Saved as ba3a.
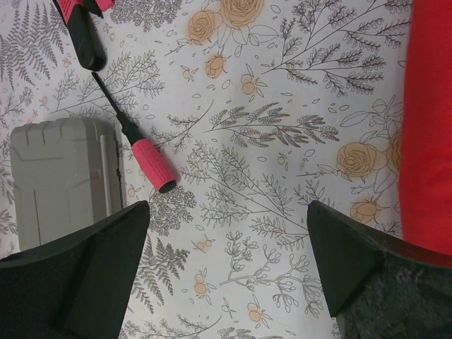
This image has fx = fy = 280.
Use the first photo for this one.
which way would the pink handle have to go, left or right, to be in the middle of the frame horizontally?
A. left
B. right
B
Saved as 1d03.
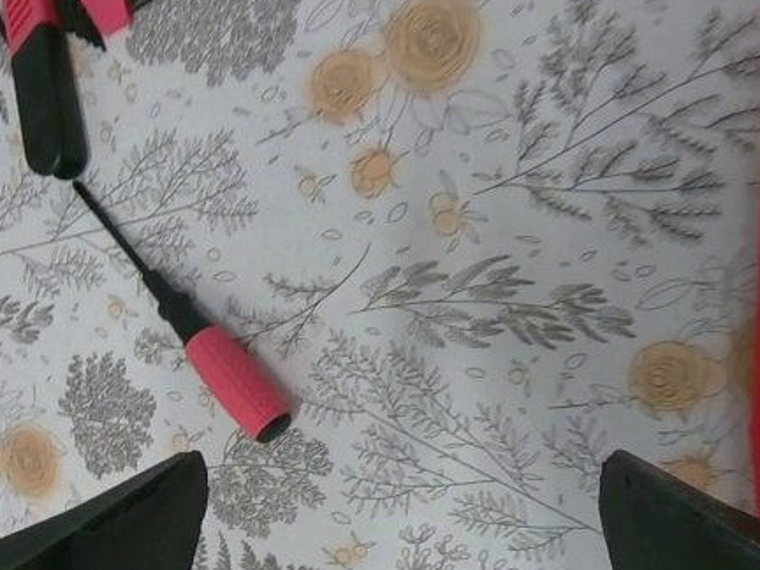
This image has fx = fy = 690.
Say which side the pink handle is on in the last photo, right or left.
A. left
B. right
A
